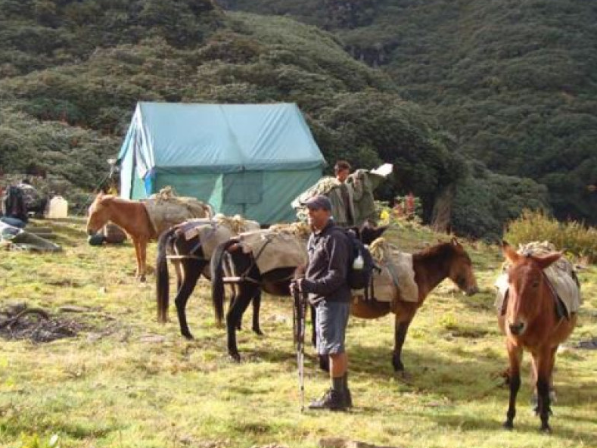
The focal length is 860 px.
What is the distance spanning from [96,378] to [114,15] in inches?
1748

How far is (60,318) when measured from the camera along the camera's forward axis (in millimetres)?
10381

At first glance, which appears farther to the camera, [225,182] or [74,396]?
[225,182]

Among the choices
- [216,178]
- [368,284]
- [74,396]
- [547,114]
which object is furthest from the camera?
[547,114]

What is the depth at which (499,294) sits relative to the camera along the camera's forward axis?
26.9ft

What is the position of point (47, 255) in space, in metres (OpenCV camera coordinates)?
(-4.34, 0.54, 14.76)

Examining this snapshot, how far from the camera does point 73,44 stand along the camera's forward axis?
45848 millimetres

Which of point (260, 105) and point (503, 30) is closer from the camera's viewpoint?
point (260, 105)

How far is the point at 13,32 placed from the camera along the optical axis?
44.7m

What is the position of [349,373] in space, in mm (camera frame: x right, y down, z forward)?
(554, 1610, 9220)

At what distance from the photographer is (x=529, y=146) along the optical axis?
5515 cm

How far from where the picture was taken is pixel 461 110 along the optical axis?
6247 cm

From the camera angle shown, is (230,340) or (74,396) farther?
(230,340)

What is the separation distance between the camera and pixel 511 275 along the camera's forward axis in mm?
7110

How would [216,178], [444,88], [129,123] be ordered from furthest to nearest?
[444,88] → [129,123] → [216,178]

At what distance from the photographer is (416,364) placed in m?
9.87

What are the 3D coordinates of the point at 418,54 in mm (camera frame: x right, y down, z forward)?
(10837, -15300, 77251)

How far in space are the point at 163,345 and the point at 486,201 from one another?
29.0 meters

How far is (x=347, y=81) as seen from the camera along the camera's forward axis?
47.7 m

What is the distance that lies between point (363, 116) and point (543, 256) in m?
28.9

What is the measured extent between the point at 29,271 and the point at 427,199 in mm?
23543

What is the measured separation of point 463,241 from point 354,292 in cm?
1277

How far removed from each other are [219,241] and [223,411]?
3710 mm
